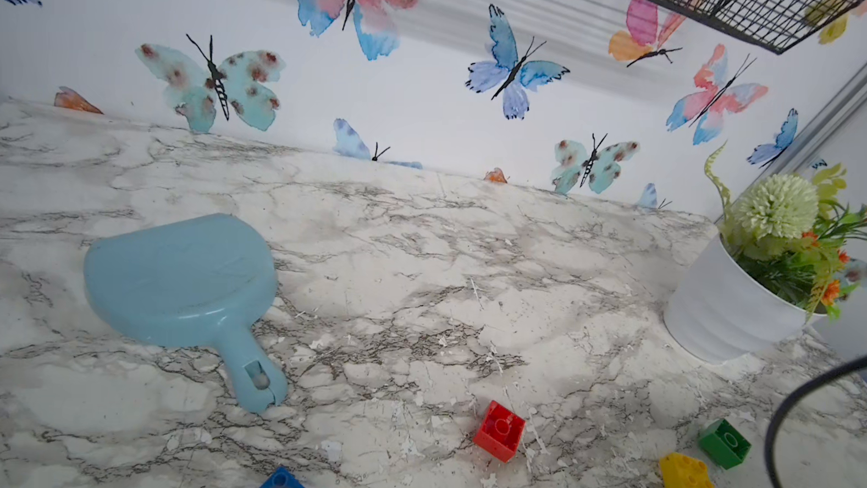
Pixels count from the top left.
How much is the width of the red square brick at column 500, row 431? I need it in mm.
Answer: Around 33mm.
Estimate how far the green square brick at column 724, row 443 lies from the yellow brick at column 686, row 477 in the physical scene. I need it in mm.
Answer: Around 69mm.
